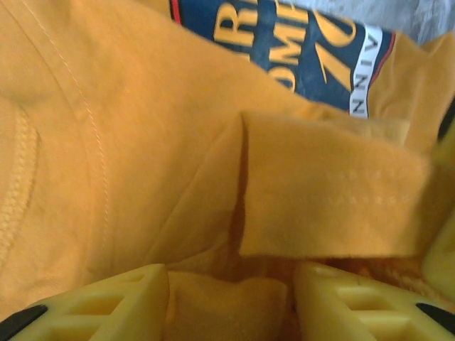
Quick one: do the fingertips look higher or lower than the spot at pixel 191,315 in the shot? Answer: The fingertips are higher in the shot.
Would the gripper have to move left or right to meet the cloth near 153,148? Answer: Left, no doubt.
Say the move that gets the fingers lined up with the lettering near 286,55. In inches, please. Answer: I'd say 1.3 inches to the right and 2.5 inches up.
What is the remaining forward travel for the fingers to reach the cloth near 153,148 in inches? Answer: 1.6 inches forward.
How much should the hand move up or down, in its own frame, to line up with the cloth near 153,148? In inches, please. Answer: The TCP, moving up or down in the gripper's frame to center on the cloth near 153,148, needs to go 1.2 inches up.
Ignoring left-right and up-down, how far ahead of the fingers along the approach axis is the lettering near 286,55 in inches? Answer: The lettering near 286,55 is 3.9 inches ahead.
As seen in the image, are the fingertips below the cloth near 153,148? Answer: Yes.
